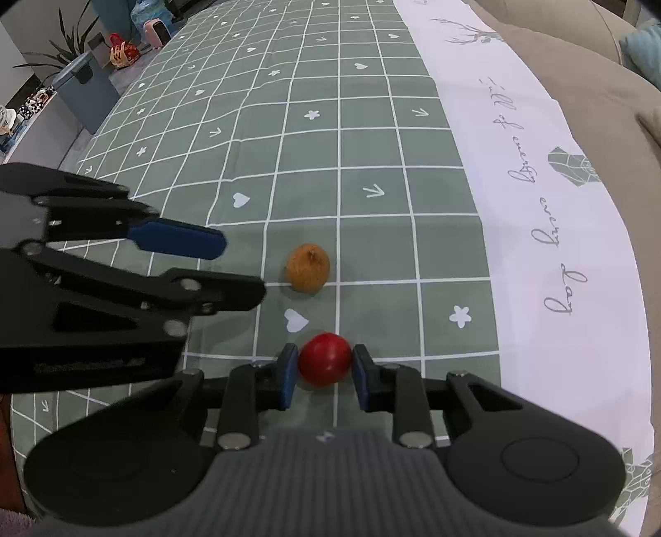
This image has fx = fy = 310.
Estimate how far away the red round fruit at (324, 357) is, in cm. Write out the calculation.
Real size ≈ 2.6 cm
Edge pixels: (324, 332), (324, 386)
Size in the image = 386 - 332 = 54 px
Depth = focal length × real size / size in the image = 310 × 2.6 / 54 = 14.9 cm
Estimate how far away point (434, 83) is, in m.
0.261
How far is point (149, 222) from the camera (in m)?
0.129
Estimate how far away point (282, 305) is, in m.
0.190
